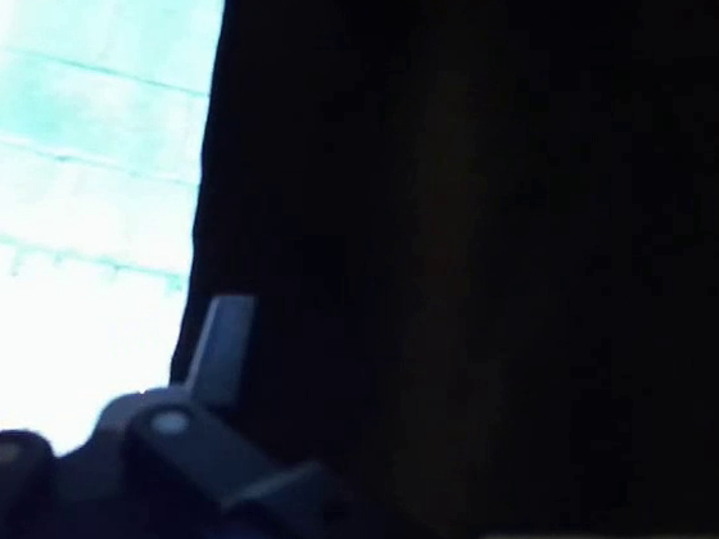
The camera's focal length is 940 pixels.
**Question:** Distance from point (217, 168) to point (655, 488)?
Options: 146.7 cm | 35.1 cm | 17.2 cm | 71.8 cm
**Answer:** 17.2 cm

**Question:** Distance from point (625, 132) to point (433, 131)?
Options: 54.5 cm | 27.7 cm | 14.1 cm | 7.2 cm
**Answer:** 7.2 cm

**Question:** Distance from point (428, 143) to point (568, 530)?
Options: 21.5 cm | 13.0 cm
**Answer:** 13.0 cm

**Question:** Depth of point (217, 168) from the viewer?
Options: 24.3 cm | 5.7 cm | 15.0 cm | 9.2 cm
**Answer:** 24.3 cm

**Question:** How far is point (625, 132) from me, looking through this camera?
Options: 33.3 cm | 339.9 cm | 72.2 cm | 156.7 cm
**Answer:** 33.3 cm

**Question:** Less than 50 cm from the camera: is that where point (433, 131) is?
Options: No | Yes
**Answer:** Yes

